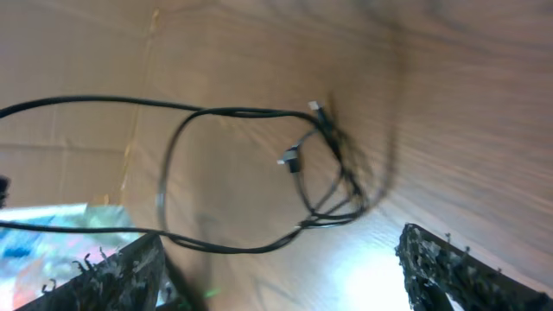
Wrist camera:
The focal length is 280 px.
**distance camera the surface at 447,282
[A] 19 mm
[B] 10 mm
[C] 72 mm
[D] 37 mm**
[C]

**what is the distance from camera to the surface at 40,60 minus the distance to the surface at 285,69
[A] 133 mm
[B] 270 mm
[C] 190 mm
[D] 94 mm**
[B]

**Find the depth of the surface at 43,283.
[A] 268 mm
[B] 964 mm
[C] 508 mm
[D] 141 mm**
[B]

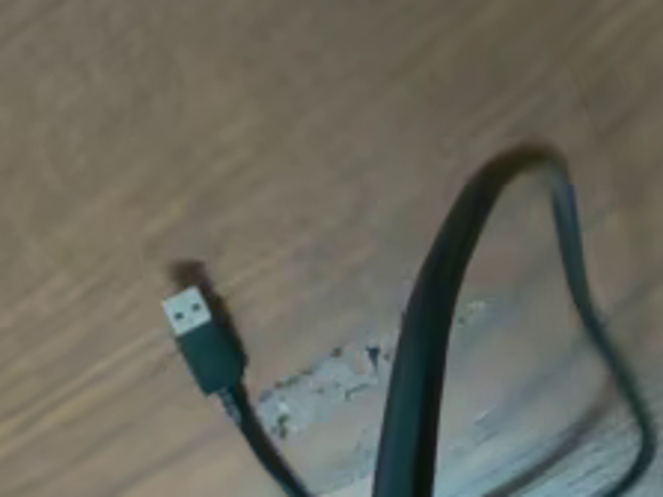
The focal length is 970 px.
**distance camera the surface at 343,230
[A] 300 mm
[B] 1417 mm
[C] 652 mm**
[A]

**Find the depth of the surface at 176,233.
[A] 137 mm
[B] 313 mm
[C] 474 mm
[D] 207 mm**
[B]

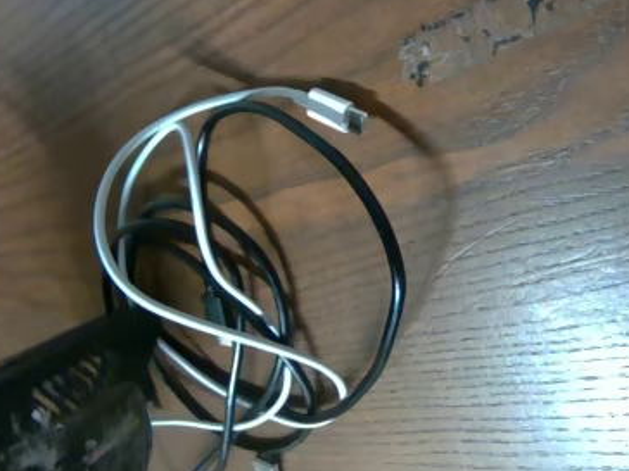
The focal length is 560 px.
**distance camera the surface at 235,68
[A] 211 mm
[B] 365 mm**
[A]

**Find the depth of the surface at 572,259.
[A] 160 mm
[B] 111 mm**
[A]

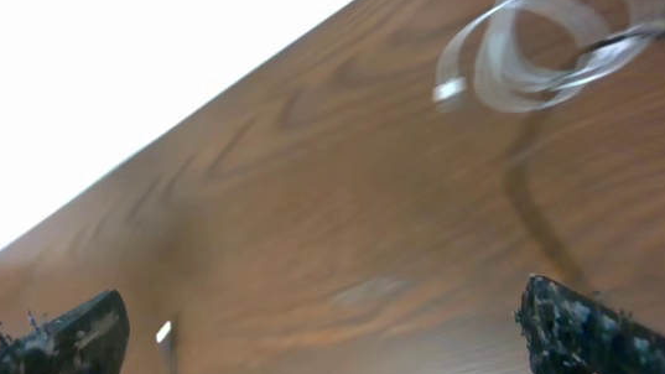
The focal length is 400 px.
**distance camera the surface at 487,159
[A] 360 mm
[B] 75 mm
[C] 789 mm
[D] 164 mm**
[A]

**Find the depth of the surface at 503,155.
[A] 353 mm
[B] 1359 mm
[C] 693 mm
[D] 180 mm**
[A]

